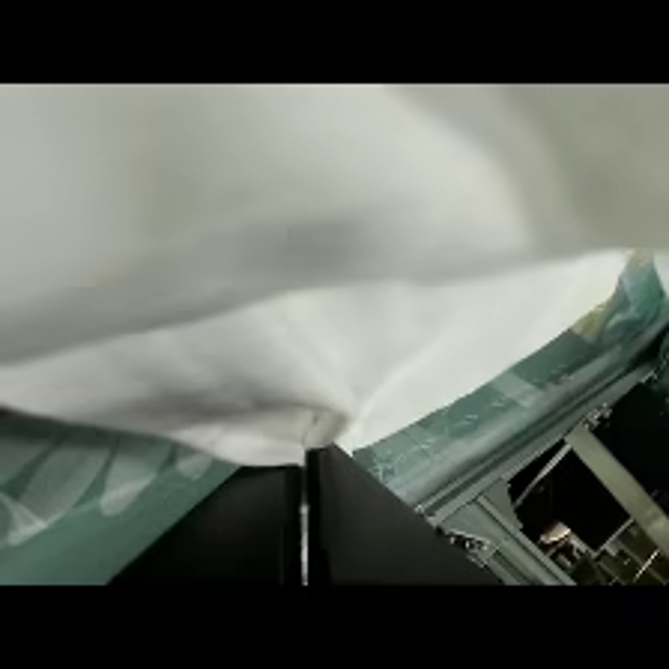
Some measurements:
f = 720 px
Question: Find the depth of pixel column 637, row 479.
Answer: Around 569 mm.

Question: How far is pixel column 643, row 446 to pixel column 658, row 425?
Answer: Around 24 mm.

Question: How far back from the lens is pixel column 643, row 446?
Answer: Around 585 mm.

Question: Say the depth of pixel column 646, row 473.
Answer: Around 570 mm.

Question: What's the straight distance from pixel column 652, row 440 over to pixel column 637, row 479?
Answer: Around 39 mm.

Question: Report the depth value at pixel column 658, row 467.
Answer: Around 571 mm.

